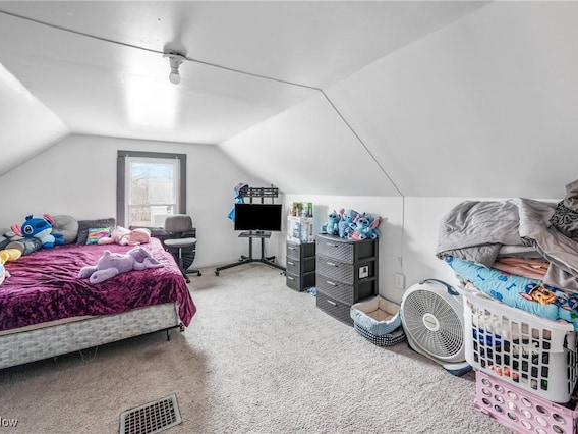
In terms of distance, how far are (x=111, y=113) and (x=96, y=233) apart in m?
1.70

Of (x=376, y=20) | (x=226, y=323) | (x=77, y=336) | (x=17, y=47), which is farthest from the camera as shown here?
(x=226, y=323)

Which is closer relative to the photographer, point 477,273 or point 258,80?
point 477,273

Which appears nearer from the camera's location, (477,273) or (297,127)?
(477,273)

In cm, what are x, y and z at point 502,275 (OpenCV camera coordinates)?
(122, 33, 163)

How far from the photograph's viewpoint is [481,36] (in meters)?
1.36

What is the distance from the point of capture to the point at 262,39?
1.54 meters

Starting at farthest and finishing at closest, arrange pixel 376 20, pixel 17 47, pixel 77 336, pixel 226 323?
pixel 226 323 → pixel 77 336 → pixel 17 47 → pixel 376 20

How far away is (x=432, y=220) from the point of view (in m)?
2.68

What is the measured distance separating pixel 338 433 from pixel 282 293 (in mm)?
2191

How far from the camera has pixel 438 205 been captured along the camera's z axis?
8.60 feet

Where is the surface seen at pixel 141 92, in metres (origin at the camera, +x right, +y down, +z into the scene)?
(-1.24, -1.05, 2.38)

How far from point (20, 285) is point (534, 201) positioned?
3547mm

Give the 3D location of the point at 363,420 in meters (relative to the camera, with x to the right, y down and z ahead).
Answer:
(0.44, 1.19, 1.66)

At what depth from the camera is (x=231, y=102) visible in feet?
8.58

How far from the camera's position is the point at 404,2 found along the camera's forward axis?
1243 mm

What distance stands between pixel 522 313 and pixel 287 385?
147 centimetres

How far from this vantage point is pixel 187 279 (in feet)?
13.9

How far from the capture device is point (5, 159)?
3.06 m

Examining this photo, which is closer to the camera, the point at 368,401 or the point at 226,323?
the point at 368,401

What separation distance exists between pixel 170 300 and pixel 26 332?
95 centimetres

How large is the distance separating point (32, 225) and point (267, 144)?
3070 millimetres

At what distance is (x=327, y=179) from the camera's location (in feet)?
11.7
